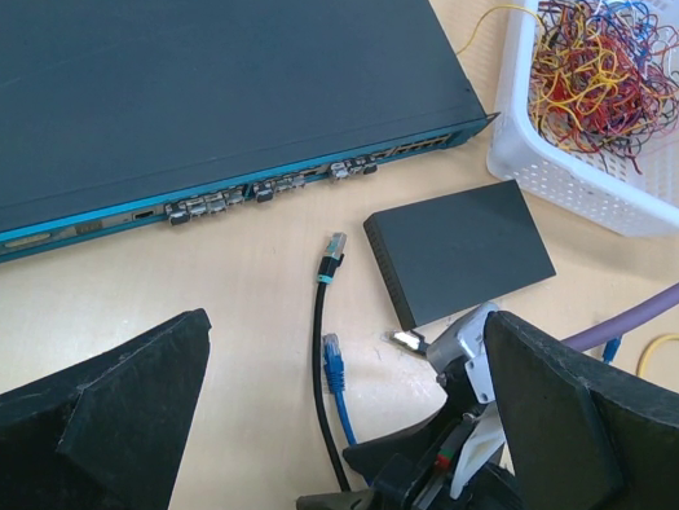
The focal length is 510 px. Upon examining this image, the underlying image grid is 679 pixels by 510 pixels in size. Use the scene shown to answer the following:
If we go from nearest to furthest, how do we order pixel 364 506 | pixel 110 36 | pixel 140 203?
pixel 364 506, pixel 140 203, pixel 110 36

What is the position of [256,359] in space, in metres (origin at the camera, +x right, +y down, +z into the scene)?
(-0.060, 0.076, 0.372)

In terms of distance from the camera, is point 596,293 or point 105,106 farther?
point 596,293

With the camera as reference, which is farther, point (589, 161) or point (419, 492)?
point (589, 161)

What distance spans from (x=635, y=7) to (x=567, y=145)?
19.9 cm

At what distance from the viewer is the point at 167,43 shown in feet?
1.236

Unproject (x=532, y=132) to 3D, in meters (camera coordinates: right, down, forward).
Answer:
(0.149, -0.095, 0.385)

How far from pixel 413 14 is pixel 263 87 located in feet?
0.565

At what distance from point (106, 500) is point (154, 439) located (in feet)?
0.067

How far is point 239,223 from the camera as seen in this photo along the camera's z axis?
1.308 ft

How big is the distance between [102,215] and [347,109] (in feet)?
0.653

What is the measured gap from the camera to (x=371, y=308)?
413mm

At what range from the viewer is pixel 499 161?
1.508 feet

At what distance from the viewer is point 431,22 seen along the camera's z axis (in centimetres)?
46.8

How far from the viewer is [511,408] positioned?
123 mm

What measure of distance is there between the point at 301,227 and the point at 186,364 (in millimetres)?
284

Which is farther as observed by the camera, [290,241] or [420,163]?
[420,163]

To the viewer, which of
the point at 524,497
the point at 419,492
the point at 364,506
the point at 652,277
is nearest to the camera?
the point at 524,497

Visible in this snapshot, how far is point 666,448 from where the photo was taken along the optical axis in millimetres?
59

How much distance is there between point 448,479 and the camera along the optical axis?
0.226 m

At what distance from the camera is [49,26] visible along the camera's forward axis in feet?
1.157

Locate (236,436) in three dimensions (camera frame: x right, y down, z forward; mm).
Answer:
(-71, 126, 352)

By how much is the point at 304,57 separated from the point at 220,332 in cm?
22.6
